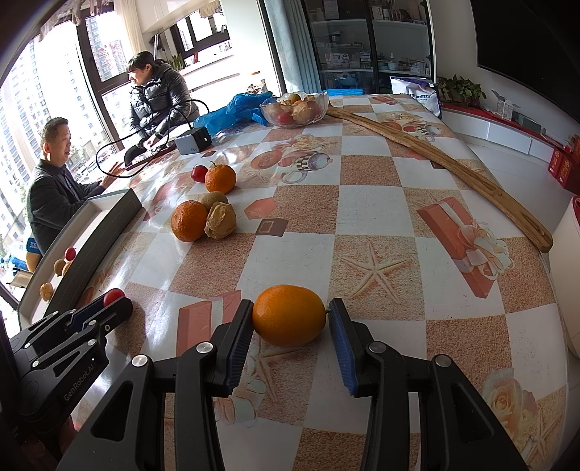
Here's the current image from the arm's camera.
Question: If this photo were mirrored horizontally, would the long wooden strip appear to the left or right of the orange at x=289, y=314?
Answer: Left

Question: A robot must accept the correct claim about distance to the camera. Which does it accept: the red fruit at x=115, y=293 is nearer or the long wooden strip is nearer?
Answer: The red fruit is nearer

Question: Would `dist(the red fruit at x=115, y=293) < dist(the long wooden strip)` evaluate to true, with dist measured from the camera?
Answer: Yes

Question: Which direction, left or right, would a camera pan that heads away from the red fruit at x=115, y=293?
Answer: Right

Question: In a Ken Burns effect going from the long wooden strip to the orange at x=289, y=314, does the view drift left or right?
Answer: Left

